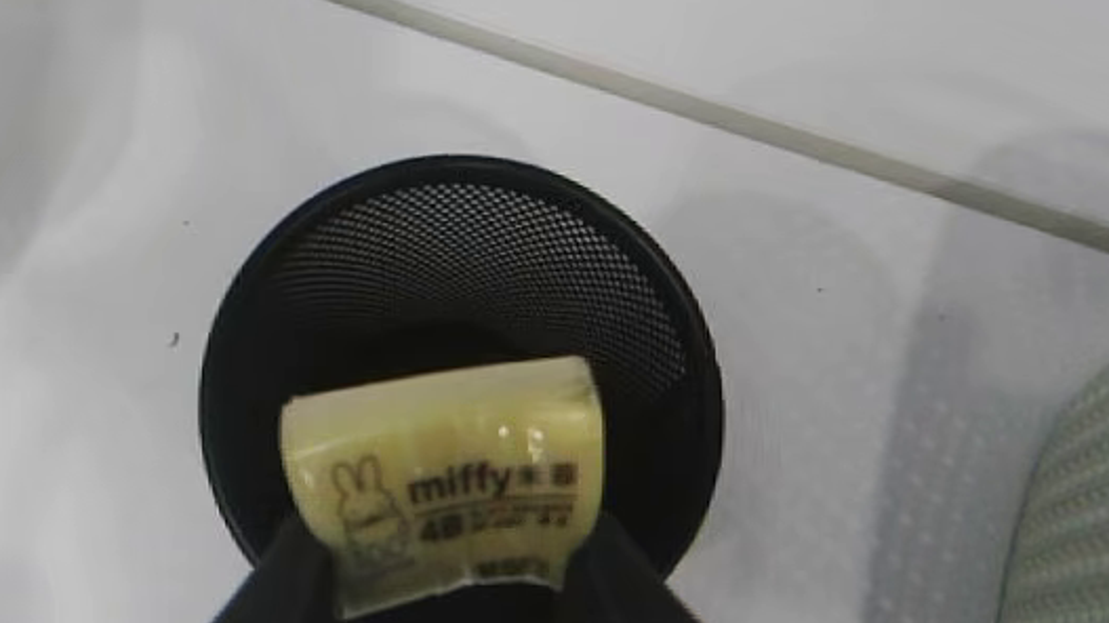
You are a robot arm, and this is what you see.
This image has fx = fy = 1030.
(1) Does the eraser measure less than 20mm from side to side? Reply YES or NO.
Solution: NO
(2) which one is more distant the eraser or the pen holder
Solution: the pen holder
